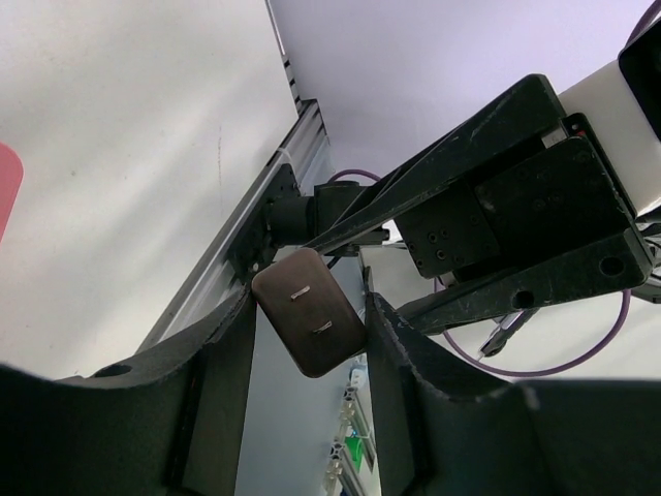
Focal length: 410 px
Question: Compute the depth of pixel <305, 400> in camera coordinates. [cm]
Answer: 64.9 centimeters

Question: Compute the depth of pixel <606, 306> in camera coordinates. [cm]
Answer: 98.5 centimeters

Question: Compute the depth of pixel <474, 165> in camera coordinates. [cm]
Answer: 16.2 centimeters

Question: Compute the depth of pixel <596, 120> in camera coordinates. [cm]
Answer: 15.7 centimeters

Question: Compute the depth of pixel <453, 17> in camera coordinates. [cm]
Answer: 56.9 centimeters

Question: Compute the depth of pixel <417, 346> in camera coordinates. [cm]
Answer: 9.1 centimeters

